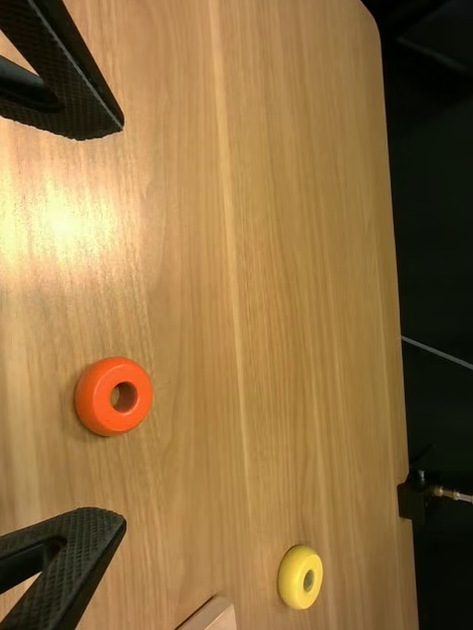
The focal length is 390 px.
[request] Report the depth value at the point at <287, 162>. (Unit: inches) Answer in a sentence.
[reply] The depth is 14.9 inches.
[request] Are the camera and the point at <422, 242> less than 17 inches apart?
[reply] No
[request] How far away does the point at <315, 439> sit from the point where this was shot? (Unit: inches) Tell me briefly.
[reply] Depth: 15.4 inches.
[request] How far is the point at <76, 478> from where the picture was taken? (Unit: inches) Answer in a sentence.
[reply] That's 8.3 inches.
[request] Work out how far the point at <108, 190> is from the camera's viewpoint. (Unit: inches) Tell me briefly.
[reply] Approximately 9.3 inches.
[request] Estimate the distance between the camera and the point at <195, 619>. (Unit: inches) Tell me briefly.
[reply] 10.1 inches, roughly.
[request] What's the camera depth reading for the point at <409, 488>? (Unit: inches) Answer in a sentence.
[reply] It's 20.9 inches away.
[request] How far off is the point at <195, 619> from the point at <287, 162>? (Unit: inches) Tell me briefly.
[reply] ~14.9 inches
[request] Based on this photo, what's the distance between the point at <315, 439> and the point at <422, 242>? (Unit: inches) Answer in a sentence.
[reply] My estimate is 15.5 inches.
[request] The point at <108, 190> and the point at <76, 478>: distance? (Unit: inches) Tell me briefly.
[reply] Roughly 6.5 inches.
